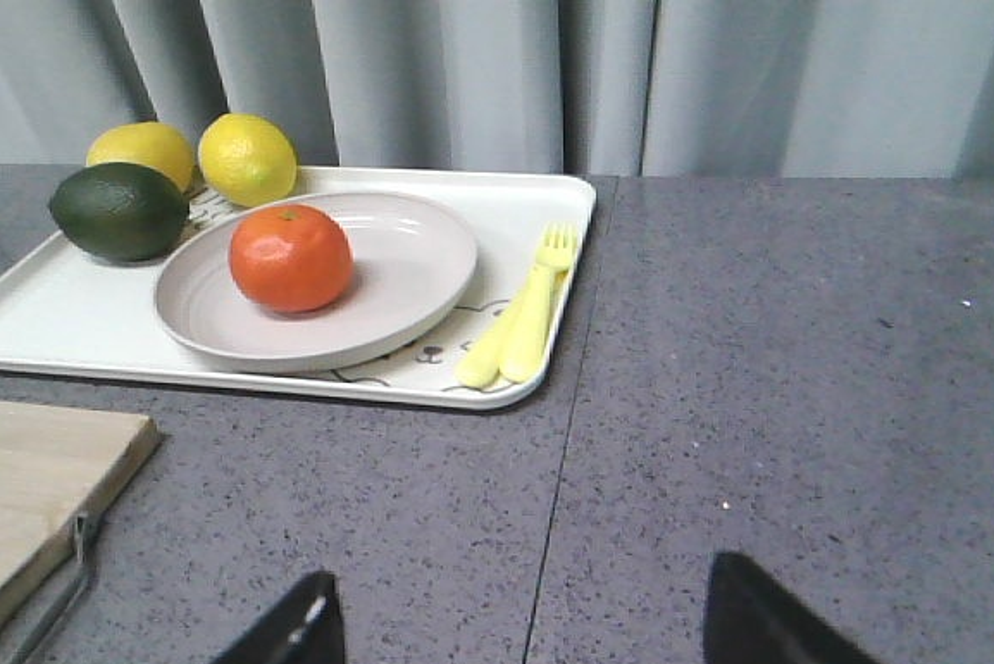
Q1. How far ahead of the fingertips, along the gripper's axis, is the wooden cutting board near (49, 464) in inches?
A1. about 10.9 inches

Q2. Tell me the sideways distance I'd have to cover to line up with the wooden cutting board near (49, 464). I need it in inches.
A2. left by 9.1 inches

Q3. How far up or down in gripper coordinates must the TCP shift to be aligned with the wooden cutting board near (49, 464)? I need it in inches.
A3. down by 4.2 inches

